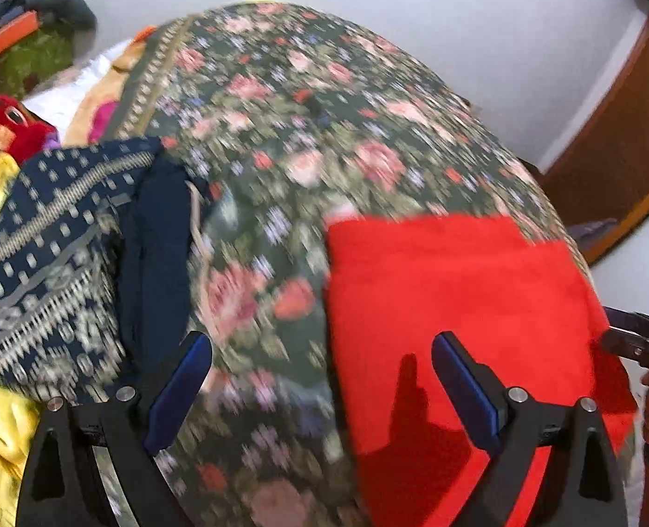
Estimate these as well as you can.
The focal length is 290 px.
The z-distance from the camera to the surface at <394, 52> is 48.4 centimetres.
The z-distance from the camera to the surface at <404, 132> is 27.4 centimetres.
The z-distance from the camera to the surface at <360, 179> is 22.3 centimetres.
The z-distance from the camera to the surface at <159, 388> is 7.0 centimetres.
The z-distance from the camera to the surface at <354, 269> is 17.9 centimetres.
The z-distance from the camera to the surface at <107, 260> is 15.9 centimetres.
